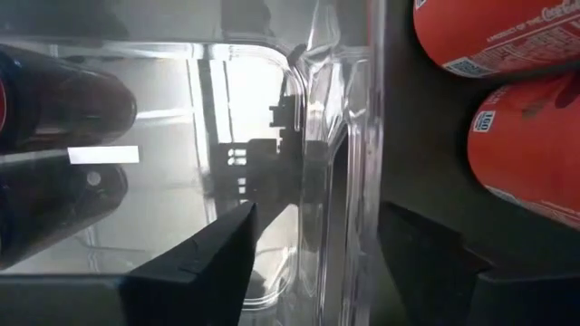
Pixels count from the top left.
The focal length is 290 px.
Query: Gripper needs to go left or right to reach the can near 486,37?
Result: right
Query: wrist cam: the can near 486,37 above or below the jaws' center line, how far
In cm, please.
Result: up 6.3 cm
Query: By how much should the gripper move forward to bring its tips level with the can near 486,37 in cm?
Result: 1.6 cm
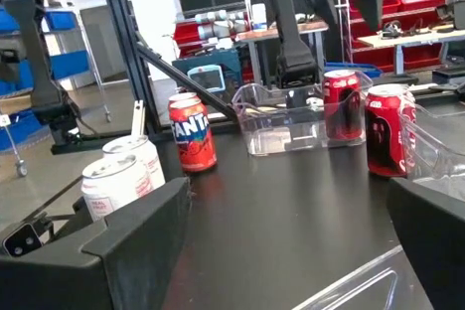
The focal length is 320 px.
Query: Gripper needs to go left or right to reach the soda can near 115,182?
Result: left
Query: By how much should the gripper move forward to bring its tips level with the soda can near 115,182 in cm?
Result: 18.2 cm
